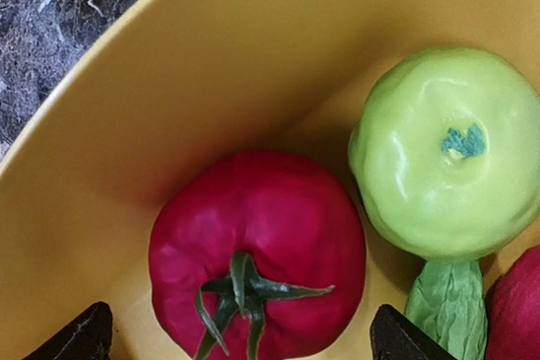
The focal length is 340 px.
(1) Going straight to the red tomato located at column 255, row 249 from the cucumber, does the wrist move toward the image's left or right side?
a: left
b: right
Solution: a
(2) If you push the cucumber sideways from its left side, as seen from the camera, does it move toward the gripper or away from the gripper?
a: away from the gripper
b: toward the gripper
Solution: a
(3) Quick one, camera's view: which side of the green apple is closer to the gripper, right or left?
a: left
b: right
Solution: a
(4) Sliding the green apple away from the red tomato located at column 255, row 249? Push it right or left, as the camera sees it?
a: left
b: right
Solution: b
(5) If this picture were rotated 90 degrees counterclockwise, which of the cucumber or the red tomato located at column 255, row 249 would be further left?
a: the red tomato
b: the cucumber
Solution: a
